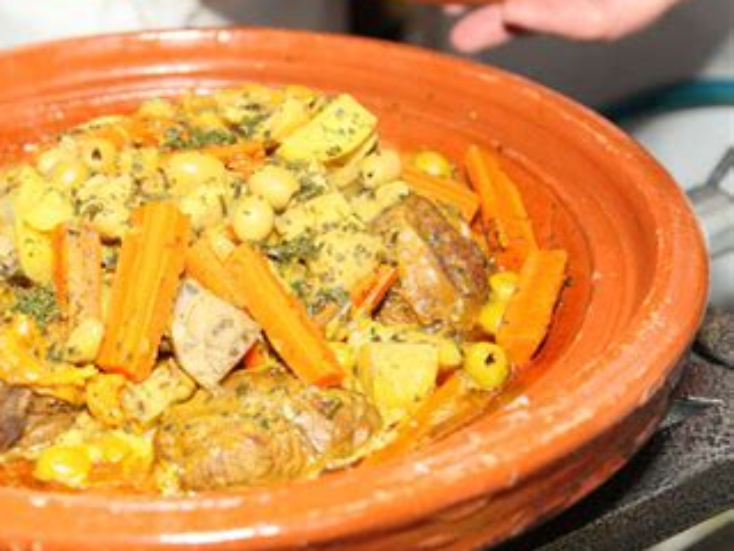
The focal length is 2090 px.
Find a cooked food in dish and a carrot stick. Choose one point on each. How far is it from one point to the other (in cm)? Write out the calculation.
Cooked food in dish: pixel (200, 299), depth ≈ 65.3 cm
Carrot stick: pixel (145, 290), depth ≈ 64.8 cm
Gap across the image ≈ 1.7 cm
Depth gap = 65.3 − 64.8 = 0.5 cm
Distance = √(gap across the image² + depth gap²) = √(1.7² + 0.5²) = 1.8 cm
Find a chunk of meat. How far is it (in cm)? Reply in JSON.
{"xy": [262, 432], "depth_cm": 61.4}
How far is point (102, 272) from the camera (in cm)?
66.9
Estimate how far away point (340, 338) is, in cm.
66.6
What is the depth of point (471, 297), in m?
0.69
